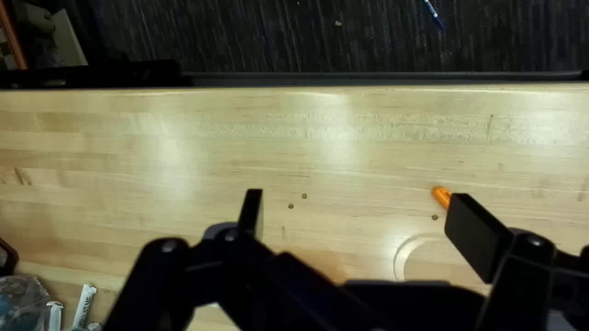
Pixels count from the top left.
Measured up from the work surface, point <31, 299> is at 3.4 cm.
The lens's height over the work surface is 34.4 cm.
